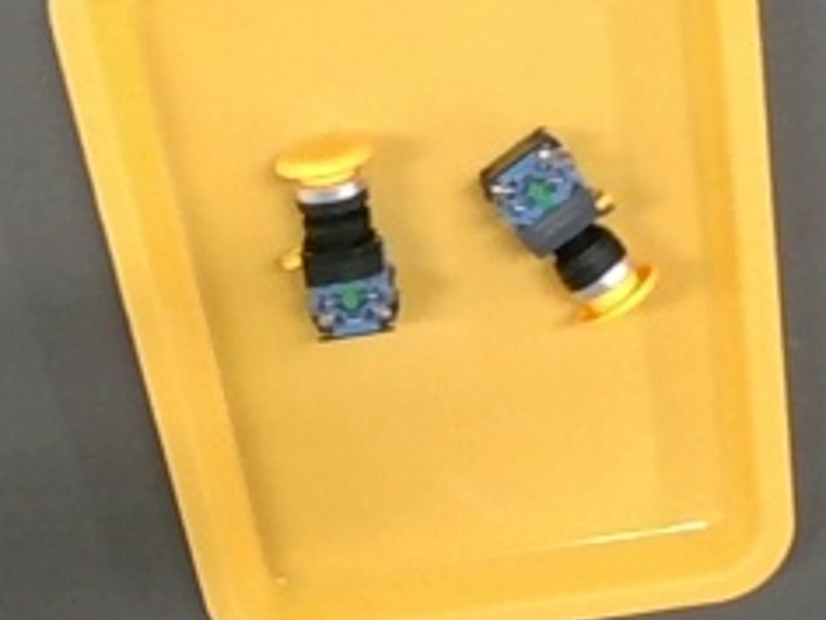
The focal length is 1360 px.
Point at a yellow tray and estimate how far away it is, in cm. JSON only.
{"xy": [477, 523], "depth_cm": 62.9}
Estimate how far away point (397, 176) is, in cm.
56.7
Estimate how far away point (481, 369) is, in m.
0.599
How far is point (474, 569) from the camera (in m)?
0.634
